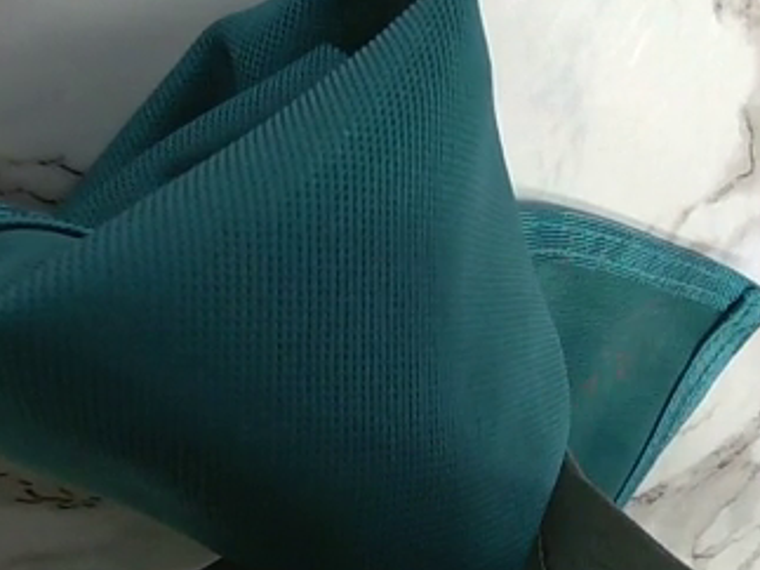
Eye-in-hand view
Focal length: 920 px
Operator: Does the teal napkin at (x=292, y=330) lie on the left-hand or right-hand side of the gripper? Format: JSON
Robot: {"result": "left"}
